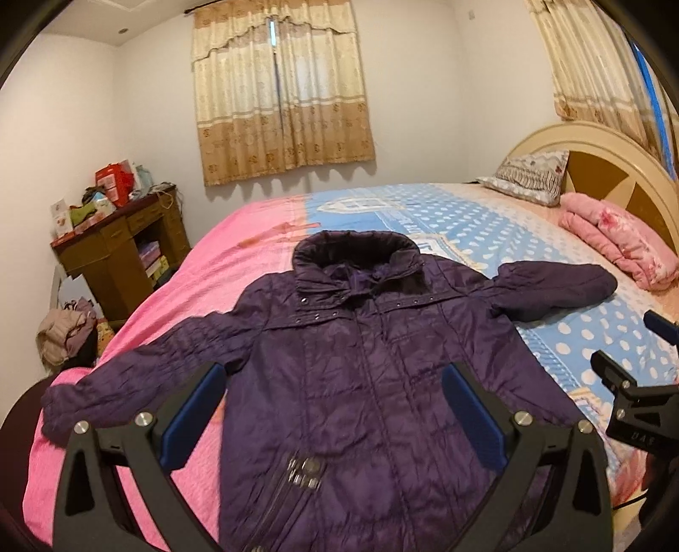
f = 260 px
Input: Now determine: the bed at (467, 221) or the cluttered wooden desk at (119, 246), which is farther from the camera?
Output: The cluttered wooden desk sits farther back.
Input: how far away is the dark purple padded jacket at (361, 364) from the camera in this shot
[centimeters]
Output: Around 29 centimeters.
Input: What distance is the spot at pixel (254, 461) from the camera at? [centimeters]
Output: Maybe 19 centimeters.
Input: Give me the depth of the spot at pixel (186, 396). [centimeters]
Output: Maybe 8 centimeters.
Input: Tell me the distance from the viewpoint to the spot at pixel (216, 85). [centimeters]
Output: Close to 138 centimeters.
Input: Could you estimate how far the spot at pixel (196, 418) is from the camera? [centimeters]
Output: Somewhere near 8 centimeters.
Input: Can you tell how far the spot at pixel (388, 478) is from the camera? [centimeters]
Output: Close to 17 centimeters.
